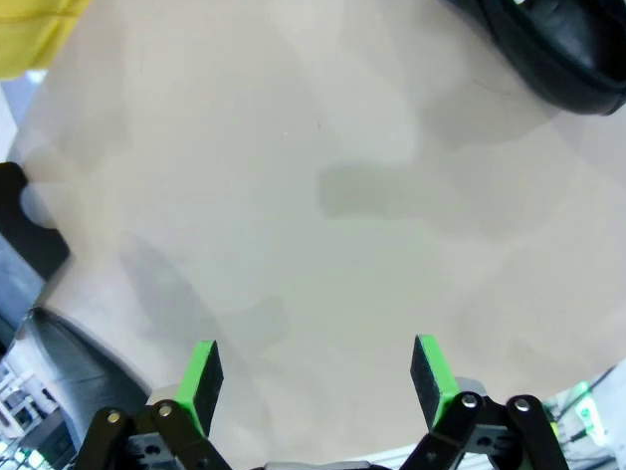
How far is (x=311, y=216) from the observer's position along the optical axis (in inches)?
11.34

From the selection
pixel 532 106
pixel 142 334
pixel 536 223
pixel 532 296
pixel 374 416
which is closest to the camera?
pixel 532 106

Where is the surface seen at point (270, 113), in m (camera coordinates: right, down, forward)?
(-0.033, -0.094, 0.265)

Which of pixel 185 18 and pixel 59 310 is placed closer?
pixel 185 18

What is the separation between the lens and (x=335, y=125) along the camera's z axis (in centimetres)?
25.6

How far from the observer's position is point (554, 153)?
21.6 centimetres

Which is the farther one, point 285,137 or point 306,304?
point 306,304

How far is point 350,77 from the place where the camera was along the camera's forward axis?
0.240 metres

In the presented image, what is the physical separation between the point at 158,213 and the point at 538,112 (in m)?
0.339

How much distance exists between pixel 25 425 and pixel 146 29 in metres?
4.312

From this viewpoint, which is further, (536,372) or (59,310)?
(59,310)

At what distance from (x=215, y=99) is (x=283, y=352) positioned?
0.811 ft

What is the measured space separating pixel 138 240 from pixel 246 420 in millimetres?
259

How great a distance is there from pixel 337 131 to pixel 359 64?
0.053 meters

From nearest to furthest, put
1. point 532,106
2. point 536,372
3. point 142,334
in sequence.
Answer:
point 532,106 < point 536,372 < point 142,334

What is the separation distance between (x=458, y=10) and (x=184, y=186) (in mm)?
266

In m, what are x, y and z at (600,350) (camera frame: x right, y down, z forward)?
(0.275, 0.108, 0.253)

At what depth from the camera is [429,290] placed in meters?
0.283

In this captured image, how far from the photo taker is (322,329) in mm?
326

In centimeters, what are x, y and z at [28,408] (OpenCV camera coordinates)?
(-318.7, 191.7, 277.5)

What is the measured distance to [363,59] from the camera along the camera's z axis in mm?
233

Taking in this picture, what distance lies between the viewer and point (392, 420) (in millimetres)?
347

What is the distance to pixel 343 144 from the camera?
260 mm
